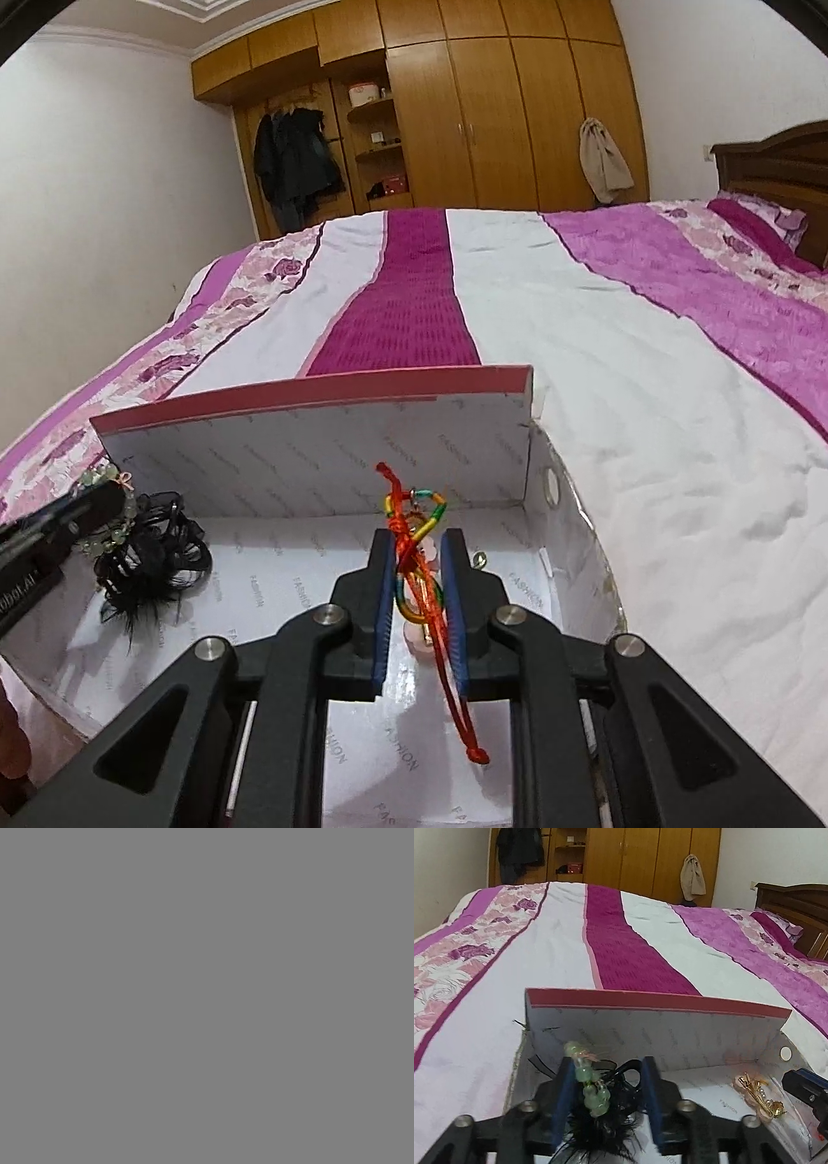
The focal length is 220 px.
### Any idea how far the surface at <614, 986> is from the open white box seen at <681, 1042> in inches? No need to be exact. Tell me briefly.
Best guess: 7 inches.

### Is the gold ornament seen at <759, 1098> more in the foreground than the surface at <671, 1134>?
no

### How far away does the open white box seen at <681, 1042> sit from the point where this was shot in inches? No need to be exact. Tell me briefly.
About 8 inches from the camera.

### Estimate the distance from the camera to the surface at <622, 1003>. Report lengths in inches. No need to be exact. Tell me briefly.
6 inches or so.

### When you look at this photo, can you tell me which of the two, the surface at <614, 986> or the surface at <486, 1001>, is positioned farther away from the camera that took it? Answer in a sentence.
The surface at <614, 986> is further away.

